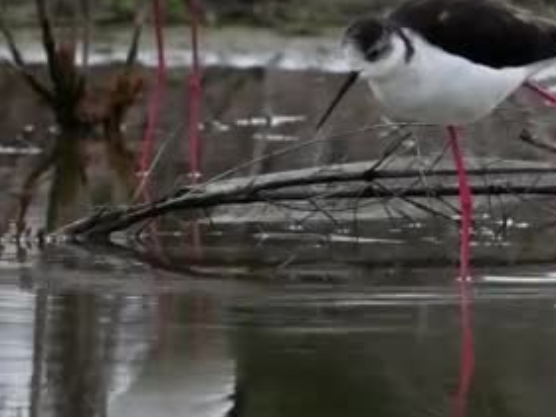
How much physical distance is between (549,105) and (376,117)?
1317 millimetres

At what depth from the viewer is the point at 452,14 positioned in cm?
1406

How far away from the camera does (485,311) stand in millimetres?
12989

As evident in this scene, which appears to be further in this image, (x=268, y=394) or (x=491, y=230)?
(x=491, y=230)

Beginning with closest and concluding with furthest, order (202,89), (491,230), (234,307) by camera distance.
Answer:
(234,307)
(491,230)
(202,89)

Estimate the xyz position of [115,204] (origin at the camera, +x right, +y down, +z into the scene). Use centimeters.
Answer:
(-52, -1, 1724)

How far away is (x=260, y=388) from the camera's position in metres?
11.2

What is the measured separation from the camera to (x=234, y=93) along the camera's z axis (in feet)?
77.0

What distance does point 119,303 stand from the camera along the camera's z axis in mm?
13404

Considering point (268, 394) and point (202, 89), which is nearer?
point (268, 394)

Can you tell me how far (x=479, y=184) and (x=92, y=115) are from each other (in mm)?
5398

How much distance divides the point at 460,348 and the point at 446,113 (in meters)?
2.16

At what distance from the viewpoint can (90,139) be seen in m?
20.8

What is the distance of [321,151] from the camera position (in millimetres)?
18816

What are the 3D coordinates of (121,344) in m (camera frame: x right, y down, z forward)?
(-0.36, 0.31, 12.31)

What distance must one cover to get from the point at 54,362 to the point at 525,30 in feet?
9.55

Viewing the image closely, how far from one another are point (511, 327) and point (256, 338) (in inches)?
25.2

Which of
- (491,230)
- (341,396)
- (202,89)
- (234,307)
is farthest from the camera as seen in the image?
(202,89)

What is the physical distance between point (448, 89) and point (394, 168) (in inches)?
72.8

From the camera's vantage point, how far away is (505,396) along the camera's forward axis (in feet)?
36.4

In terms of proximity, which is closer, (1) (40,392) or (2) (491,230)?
(1) (40,392)

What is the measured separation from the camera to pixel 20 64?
20.0 m

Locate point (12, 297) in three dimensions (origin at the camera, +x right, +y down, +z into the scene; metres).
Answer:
(-0.67, 0.22, 13.54)
